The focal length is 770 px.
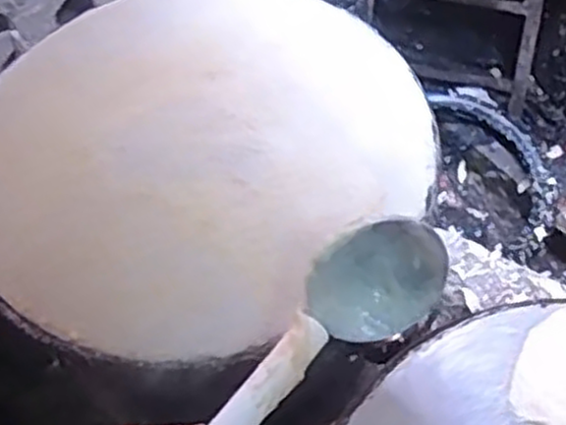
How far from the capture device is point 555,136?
1608 millimetres

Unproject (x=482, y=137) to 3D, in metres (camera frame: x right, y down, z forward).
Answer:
(0.424, -0.159, 1.627)

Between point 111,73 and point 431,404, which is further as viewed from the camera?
point 111,73

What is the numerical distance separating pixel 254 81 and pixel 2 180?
0.218 meters

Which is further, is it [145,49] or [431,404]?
[145,49]

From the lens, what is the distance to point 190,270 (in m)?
0.561

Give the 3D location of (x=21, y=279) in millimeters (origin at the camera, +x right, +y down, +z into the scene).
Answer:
(-194, 50, 577)

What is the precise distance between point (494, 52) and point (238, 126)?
3.863ft

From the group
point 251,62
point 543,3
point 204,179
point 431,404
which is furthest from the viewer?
point 543,3

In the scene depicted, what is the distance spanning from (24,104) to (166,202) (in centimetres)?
17.0

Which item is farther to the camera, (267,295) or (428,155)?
(428,155)

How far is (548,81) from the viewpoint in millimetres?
1591

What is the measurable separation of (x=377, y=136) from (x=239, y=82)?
126 mm

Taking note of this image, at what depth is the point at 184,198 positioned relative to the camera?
589 millimetres

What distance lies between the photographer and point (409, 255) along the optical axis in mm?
482

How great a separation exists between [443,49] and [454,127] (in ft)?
0.666

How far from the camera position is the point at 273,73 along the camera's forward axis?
0.661 m

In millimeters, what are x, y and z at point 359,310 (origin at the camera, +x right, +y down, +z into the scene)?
(48, 62, 487)

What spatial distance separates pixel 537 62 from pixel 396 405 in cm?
124.4

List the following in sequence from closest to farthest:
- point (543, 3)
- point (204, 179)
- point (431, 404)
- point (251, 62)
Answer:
point (431, 404) < point (204, 179) < point (251, 62) < point (543, 3)

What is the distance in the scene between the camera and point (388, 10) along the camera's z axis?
1.713 metres

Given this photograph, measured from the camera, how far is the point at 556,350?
0.527m

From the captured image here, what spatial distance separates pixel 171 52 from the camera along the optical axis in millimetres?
672
